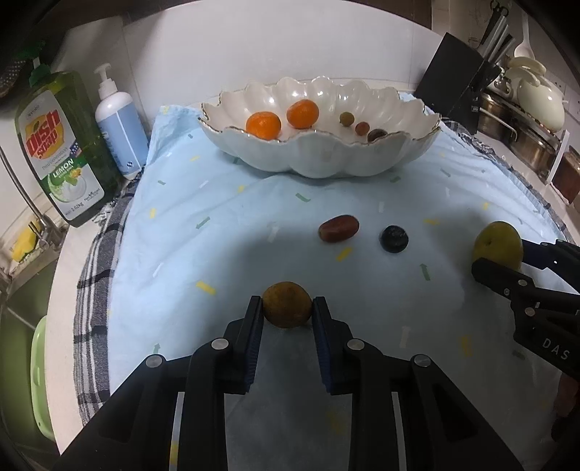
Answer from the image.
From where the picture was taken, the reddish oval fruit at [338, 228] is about 158 millimetres away.
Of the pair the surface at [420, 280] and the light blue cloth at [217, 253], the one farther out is the light blue cloth at [217, 253].
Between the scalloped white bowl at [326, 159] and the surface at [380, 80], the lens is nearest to the scalloped white bowl at [326, 159].
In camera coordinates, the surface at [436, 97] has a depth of 332 millimetres.
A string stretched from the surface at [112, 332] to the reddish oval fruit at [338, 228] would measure 189 millimetres.
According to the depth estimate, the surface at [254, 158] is 177 millimetres from the camera.
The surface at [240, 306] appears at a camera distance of 134 millimetres.
